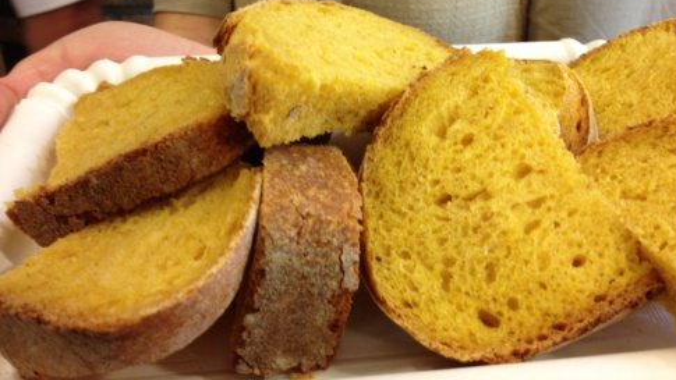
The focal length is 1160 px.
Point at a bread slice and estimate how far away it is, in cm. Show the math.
Position in the image: (489, 222)
Endpoints: (409, 91), (565, 341)
Span in the image = √((565 - 409)² + (341 - 91)²) = 295 px
Real span ≈ 10.0 cm
Depth = focal length · real span / span in the image = 1160 · 10.0 / 295 = 39.3 cm
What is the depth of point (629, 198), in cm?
39.9
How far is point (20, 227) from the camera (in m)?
0.40
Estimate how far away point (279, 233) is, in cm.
36.8
